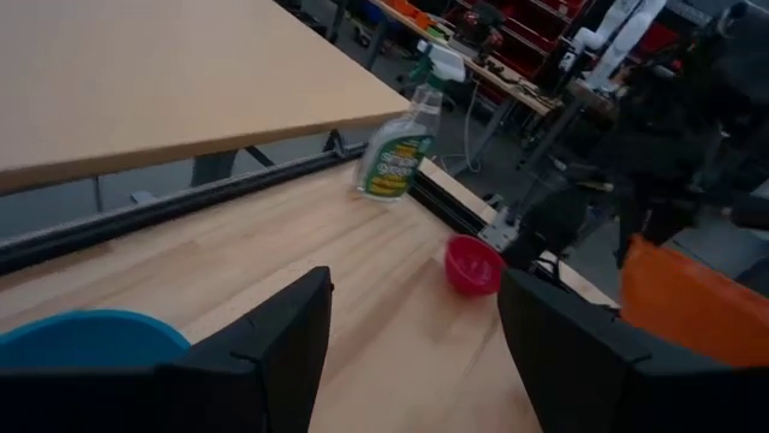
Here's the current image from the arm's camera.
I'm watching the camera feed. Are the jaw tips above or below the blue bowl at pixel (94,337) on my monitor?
Above.

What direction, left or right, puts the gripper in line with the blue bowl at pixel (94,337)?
left

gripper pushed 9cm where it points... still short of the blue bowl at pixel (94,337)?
Yes.

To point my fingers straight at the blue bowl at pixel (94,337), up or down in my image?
down

